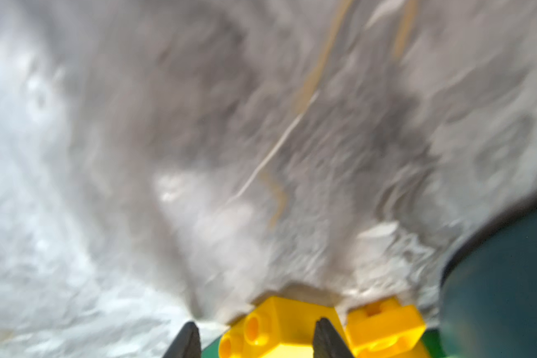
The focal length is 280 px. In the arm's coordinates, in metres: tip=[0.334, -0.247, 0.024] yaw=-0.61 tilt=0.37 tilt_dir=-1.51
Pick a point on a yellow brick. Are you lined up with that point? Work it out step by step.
Yellow brick: pixel (279, 351)
Going straight down, the gripper lands at: (253, 339)
Error right in the picture ~ 0.008 m
Error up in the picture ~ 0.001 m
Picture right, in the arm's axes = (cos(yaw), sin(yaw)) = (cos(-0.61), sin(-0.61)) = (0.820, -0.573)
Picture up, in the arm's axes = (-sin(yaw), cos(yaw)) = (0.573, 0.820)
Move = error right * picture right + error up * picture up = 0.008 * (0.820, -0.573) + 0.001 * (0.573, 0.820) = (0.007, -0.004) m
Goal = tip + move = (0.334, -0.247) + (0.007, -0.004) = (0.341, -0.251) m
Distance to move = sqrt(0.007**2 + (-0.004)**2) = 0.008 m
Lined up (within 0.02 m)? 0.008 < 0.02, so yes
